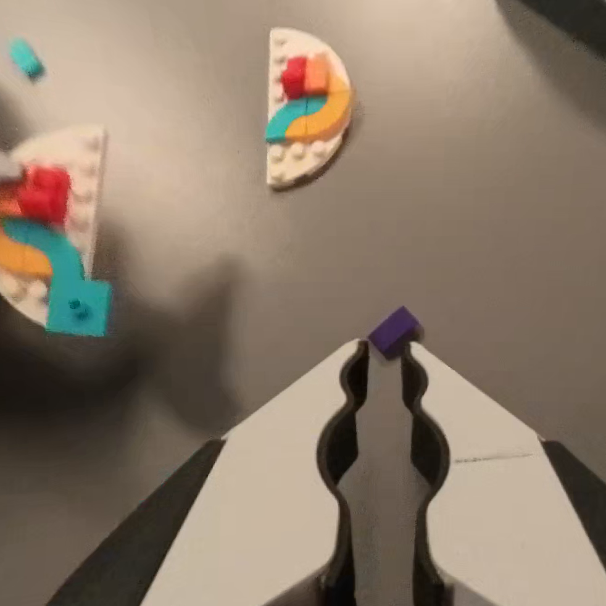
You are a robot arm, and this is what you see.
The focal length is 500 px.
Between the spot at [214, 389] and the spot at [592, 411], which is further from where the shot was taken?
the spot at [214, 389]
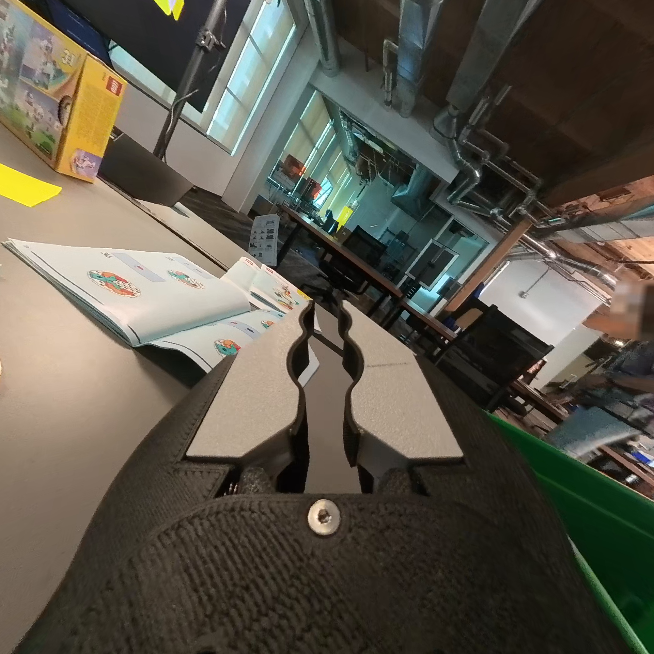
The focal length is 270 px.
Between the open instruction booklet located at [141, 297] and the spot at [293, 74], which is further from where the shot was taken?
the spot at [293, 74]
